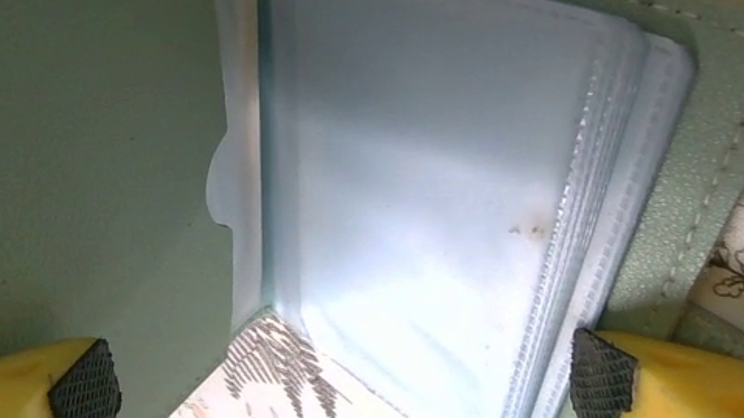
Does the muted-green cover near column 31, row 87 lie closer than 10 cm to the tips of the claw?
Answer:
yes
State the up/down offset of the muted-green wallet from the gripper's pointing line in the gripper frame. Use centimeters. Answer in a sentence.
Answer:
Jog 3.5 cm up.
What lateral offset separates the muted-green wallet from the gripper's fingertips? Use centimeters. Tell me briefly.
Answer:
4.1 cm to the left or so.
